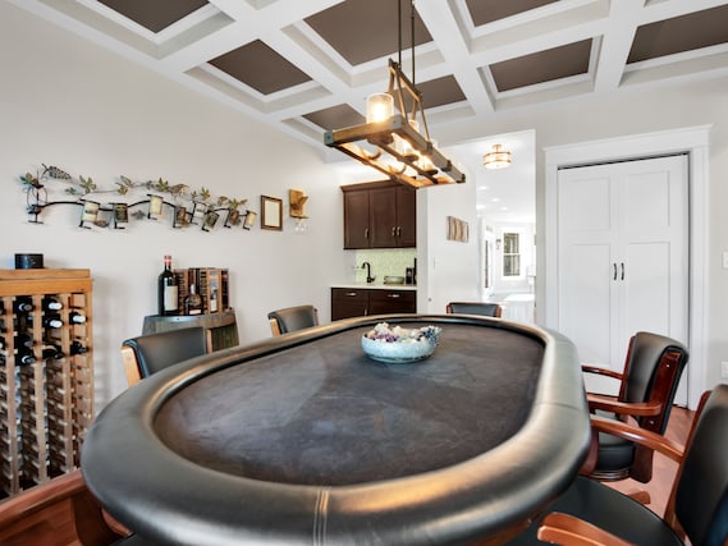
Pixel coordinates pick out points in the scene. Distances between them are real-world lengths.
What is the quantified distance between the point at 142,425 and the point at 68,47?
2.77 m

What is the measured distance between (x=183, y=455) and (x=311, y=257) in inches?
148

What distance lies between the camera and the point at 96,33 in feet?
7.87

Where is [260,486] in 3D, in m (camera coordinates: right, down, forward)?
(-0.15, 0.30, 0.52)

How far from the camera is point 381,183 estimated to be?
4675mm

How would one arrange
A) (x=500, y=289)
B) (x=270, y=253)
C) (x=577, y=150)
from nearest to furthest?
(x=577, y=150) < (x=270, y=253) < (x=500, y=289)

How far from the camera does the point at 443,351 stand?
1599 mm

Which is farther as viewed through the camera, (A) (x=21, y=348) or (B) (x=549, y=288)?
(B) (x=549, y=288)

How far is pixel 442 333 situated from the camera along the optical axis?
2.00 meters

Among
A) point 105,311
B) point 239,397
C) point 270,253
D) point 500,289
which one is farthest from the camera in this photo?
point 500,289

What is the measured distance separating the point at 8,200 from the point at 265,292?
2.04m

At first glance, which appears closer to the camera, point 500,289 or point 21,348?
point 21,348

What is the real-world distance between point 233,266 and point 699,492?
3.37 metres

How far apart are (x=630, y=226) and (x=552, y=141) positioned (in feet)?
3.29

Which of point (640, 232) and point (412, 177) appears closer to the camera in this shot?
point (412, 177)

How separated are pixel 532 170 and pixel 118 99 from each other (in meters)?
5.26

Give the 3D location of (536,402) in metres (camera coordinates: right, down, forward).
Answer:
(0.41, 0.31, 0.85)

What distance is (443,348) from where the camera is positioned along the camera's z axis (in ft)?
5.41

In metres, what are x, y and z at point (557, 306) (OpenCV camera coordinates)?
(1.76, 0.30, 3.25)

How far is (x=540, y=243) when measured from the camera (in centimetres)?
329

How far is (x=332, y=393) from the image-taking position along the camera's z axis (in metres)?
1.08

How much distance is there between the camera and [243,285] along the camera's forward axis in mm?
3569

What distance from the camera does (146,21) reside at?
7.95ft
